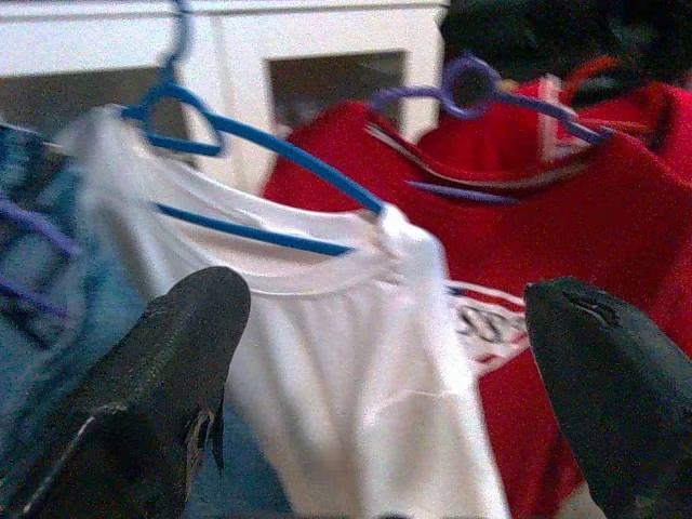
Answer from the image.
The camera sees point (323, 440) at a depth of 331 millimeters.
The distance from the camera to point (626, 165) is 286 millimeters.
The distance separating point (626, 165) and point (514, 182) is roughly 72 millimeters.
Comparing point (106, 363) and point (317, 296), the more distant object is point (317, 296).
In the real scene, point (341, 344) and point (317, 296) are separated by 36 millimeters, point to point.
Of the pair point (514, 182) and point (4, 273), the one farther out is point (514, 182).
Point (341, 344) has a depth from the camera of 297 millimeters.
Measured in 3D, the distance from point (4, 273) to point (106, 363) is 248 millimeters.
